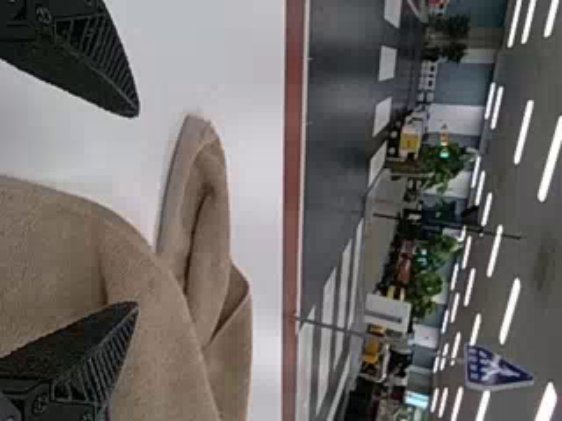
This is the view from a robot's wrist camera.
How far into the scene is pixel 227,72, counting from the camera in m? Round it.
0.4 metres

Say the depth of pixel 278,76. [m] Round it.
0.5 metres

How far apart, point to point, are pixel 357,197 and pixel 431,60 in m? Round it.
10.0 metres

What's the distance to pixel 339,251 from the camera position in m? Round it.
5.2 metres

Please estimate how far pixel 538,227 lies from pixel 278,76. [m] Round it.
6.5 metres

Give me the difference in range between pixel 455,27 and pixel 538,227, the first being farther. [m] Round it.
6.8 metres

